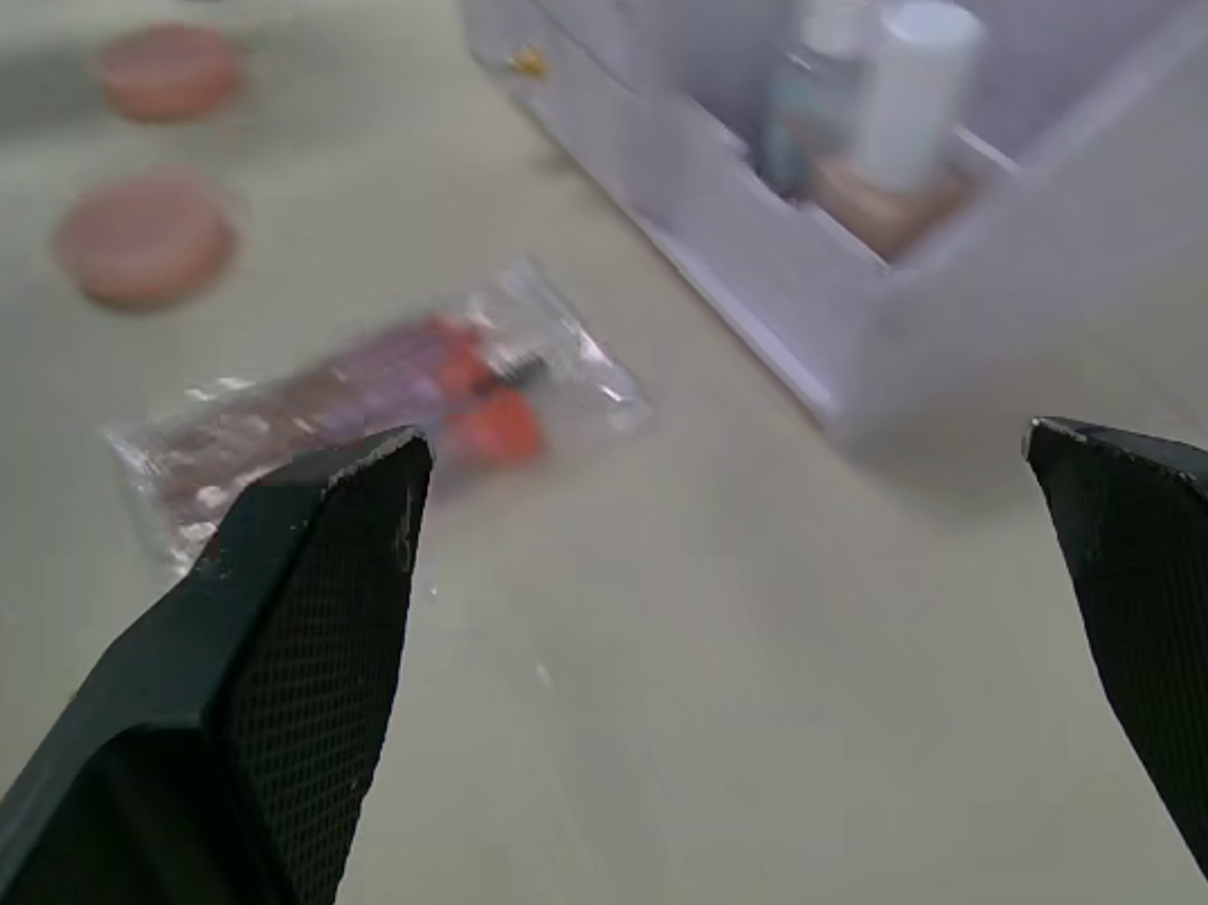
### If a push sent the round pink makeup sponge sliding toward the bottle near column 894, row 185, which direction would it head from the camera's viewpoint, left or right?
right

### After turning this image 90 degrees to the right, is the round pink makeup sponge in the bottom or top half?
top

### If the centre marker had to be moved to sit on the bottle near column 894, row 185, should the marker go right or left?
right

